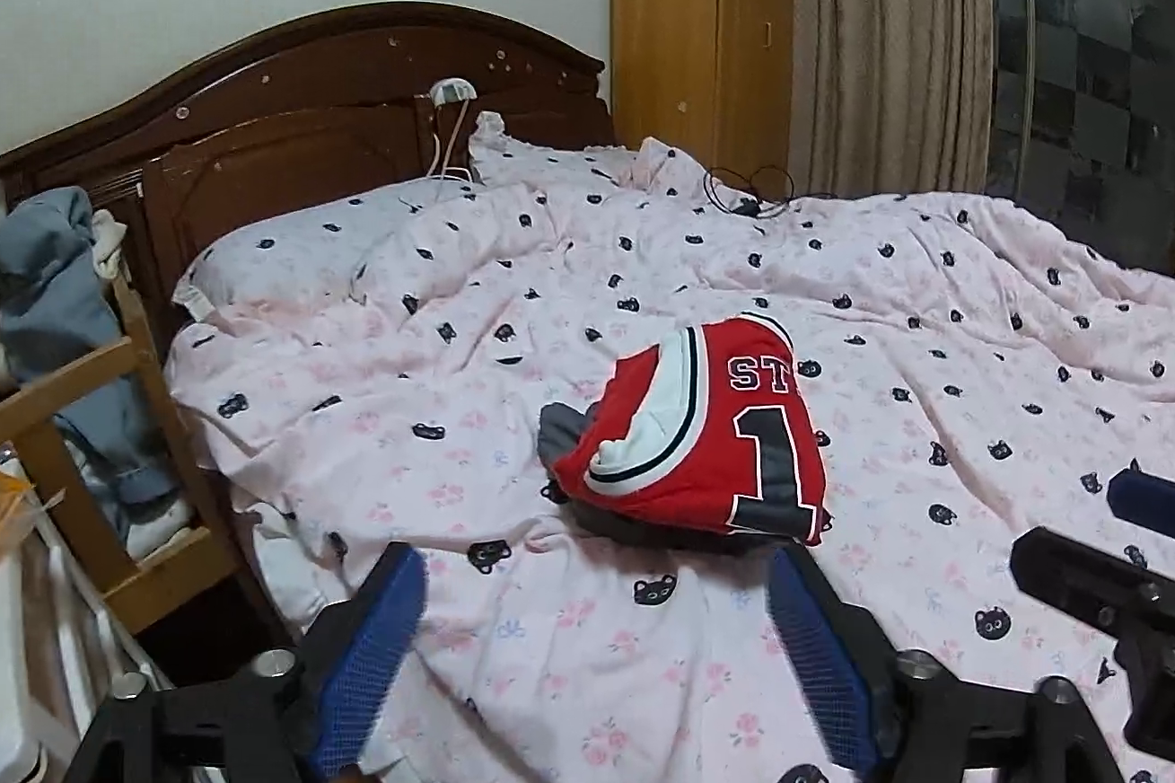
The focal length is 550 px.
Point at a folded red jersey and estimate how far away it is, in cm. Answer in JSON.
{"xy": [705, 430], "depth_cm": 34.7}
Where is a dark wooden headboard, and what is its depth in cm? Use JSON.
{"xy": [320, 98], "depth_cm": 98.6}
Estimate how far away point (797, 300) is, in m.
0.831
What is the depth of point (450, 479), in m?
0.400
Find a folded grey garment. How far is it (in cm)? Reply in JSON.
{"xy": [559, 430], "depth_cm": 43.6}
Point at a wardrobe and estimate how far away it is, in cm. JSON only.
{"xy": [697, 8], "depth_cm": 136.6}
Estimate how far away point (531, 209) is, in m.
1.004
